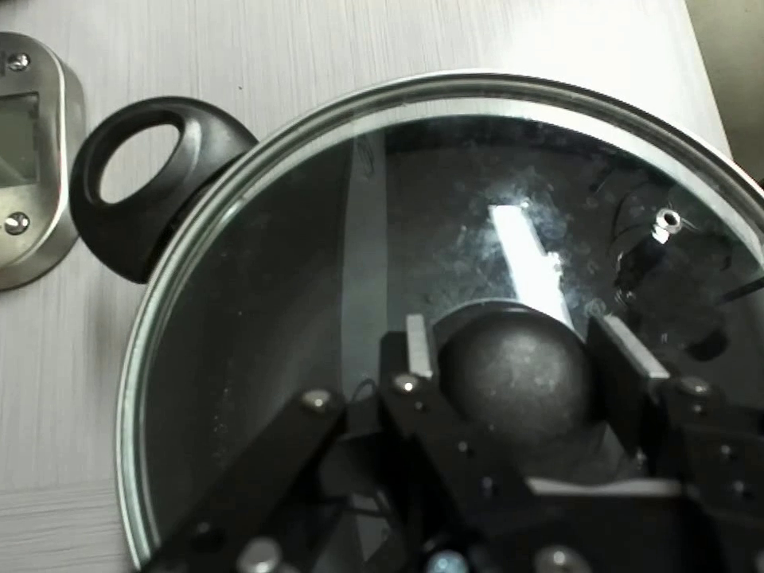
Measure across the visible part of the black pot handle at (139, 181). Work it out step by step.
Physical size ≈ 7.9 cm
Edges: (87, 247), (203, 101)
Size in the image = √((203 - 87)² + (247 - 101)²) = 186 px
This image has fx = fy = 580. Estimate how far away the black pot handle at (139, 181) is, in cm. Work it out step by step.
Depth = focal length × physical size / size in the image = 580 × 7.9 / 186 = 24.6 cm
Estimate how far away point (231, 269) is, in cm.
22.3
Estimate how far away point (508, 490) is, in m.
0.088
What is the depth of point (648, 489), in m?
0.099
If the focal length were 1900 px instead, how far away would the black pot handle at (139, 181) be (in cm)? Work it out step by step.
Depth = focal length × physical size / size in the image = 1900 × 7.9 / 186 = 80.7 cm
